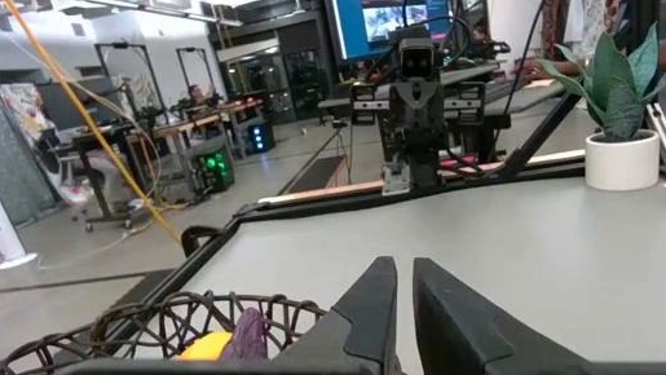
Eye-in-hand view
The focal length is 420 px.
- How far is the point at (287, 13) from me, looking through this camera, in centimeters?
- Roughly 579.3 centimeters
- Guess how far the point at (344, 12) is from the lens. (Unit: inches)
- Roughly 55.5 inches
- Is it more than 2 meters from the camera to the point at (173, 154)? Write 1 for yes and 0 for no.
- 1
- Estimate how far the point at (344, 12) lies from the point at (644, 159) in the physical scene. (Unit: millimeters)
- Roughly 1071 millimeters
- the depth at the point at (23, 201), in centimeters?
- Roughly 508.2 centimeters
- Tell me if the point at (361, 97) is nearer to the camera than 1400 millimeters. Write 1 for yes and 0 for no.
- 1
